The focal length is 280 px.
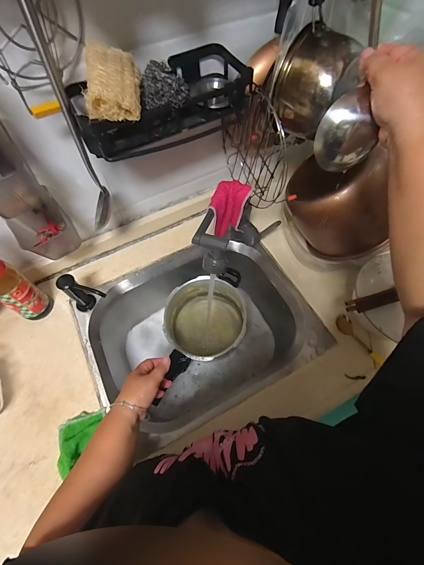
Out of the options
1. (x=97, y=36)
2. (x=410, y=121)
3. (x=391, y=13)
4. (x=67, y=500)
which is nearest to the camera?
(x=410, y=121)

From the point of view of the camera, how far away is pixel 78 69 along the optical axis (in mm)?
437

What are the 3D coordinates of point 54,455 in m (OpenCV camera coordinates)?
(-0.300, 0.330, 0.525)

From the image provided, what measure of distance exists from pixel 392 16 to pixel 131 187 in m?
0.581

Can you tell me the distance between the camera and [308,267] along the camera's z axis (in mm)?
687

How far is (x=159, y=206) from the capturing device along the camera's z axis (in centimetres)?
74.4

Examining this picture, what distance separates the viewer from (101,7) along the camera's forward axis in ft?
1.314

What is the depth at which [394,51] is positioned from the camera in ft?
0.963

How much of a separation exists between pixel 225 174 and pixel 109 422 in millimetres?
644

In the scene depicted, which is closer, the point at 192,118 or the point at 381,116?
the point at 381,116

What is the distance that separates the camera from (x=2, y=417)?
55.8 cm

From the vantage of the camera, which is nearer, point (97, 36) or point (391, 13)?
point (97, 36)

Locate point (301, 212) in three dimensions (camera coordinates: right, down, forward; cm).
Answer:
(19.4, -15.1, 59.9)

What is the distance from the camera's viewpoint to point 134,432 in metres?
0.439

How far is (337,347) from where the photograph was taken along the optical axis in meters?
0.596

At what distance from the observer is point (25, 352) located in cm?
62.6

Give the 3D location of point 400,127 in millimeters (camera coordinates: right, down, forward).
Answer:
(187, -154, 274)

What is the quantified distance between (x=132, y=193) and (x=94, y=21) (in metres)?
0.315

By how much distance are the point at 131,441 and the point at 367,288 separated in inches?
19.95

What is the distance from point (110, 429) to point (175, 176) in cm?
58.0

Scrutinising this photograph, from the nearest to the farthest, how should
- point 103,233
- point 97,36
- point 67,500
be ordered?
point 67,500 < point 97,36 < point 103,233

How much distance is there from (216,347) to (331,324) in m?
0.317

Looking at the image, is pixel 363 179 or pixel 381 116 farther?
pixel 363 179
